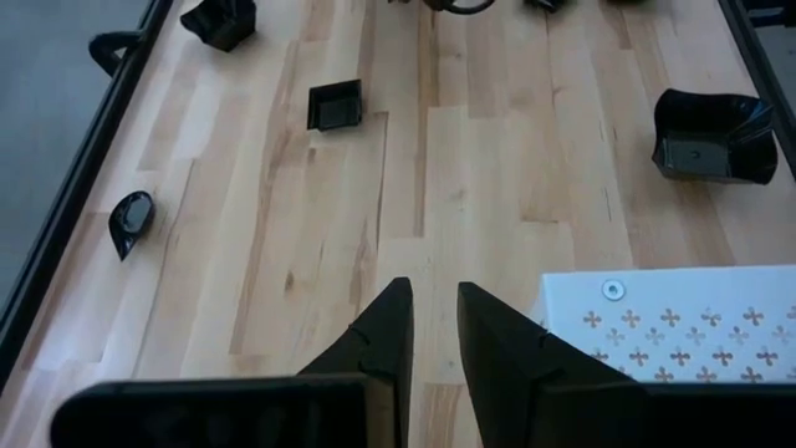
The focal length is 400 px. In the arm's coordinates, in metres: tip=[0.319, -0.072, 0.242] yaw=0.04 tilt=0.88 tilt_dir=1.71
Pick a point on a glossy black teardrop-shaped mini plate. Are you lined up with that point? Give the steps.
Glossy black teardrop-shaped mini plate: at (133, 210)
Spot straight below the gripper: (454, 403)
Gap right in the picture ≈ -0.334 m
Gap up in the picture ≈ 0.200 m
Picture right, in the arm's axes = (cos(yaw), sin(yaw)) = (cos(0.04), sin(0.04)) = (0.999, 0.040)
Picture up, in the arm's axes = (-sin(yaw), cos(yaw)) = (-0.040, 0.999)
Move = gap right × picture right + gap up × picture up = -0.334 × (0.999, 0.040) + 0.200 × (-0.040, 0.999) = (-0.342, 0.186) m
Goal = tip + move = (0.319, -0.072) + (-0.342, 0.186) = (-0.023, 0.114) m
Length of the move = √((-0.342)² + 0.186²) = 0.389 m
Lined up (within 0.02 m)? 0.389 ≥ 0.02, so no
